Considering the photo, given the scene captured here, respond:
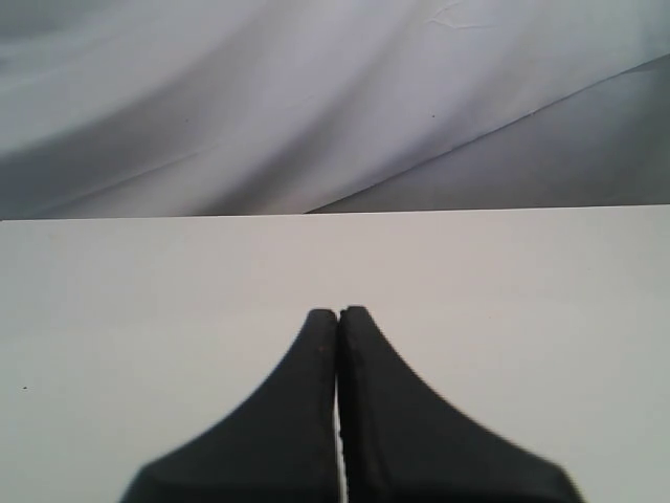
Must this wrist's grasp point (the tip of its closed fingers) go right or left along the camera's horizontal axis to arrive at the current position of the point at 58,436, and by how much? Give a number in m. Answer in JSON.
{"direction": "left", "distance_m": 0.198}

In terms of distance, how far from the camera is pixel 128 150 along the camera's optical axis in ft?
3.100

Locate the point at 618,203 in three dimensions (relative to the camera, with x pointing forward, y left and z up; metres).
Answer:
(1.015, -0.556, 0.048)

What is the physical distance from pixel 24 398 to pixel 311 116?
2.116ft

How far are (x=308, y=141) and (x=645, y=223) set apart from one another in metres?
0.544

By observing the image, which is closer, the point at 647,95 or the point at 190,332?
the point at 190,332

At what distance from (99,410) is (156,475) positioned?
39.2 cm

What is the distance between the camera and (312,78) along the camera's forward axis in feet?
2.948

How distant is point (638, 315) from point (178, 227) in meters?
0.534

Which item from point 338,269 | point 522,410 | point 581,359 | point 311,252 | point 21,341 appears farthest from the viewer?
point 311,252

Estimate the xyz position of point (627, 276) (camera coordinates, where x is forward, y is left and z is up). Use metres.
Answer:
(0.537, -0.304, -0.049)

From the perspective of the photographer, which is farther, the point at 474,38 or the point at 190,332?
the point at 474,38

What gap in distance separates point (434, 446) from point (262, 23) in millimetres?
899

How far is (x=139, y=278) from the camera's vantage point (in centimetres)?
57.1

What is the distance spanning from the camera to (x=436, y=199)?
100.0 centimetres

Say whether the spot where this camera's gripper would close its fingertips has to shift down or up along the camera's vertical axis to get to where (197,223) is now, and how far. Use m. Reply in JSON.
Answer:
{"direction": "up", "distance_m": 0.038}

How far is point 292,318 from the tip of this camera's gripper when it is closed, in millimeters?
378

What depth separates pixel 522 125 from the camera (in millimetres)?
942

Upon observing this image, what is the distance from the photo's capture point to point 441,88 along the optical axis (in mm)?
909

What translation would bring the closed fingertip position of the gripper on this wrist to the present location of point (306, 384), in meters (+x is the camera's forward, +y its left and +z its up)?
(-0.038, 0.006, 0.007)

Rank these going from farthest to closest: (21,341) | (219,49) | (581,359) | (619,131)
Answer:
(619,131) > (219,49) > (21,341) > (581,359)

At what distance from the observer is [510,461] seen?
0.058m

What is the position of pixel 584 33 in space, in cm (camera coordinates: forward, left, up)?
(88.3, -42.6, 33.1)

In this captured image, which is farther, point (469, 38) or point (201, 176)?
point (201, 176)

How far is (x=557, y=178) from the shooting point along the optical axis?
38.92 inches

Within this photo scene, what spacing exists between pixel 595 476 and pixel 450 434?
328 mm

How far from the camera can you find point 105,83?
901mm
